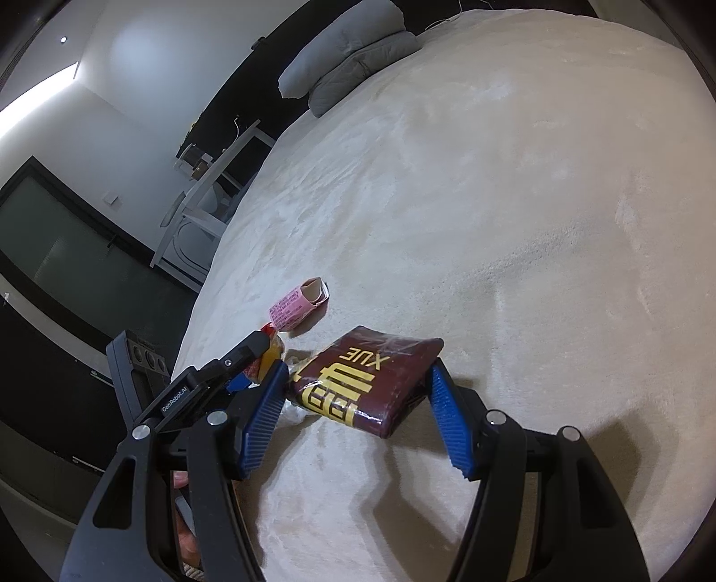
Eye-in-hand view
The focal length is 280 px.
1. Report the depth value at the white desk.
1073 mm
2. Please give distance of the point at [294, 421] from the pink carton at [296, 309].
101 mm
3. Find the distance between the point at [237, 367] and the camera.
189 mm
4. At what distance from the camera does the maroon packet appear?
102 mm
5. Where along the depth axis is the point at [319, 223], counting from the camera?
353 mm
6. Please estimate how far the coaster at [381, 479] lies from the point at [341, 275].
No coaster visible
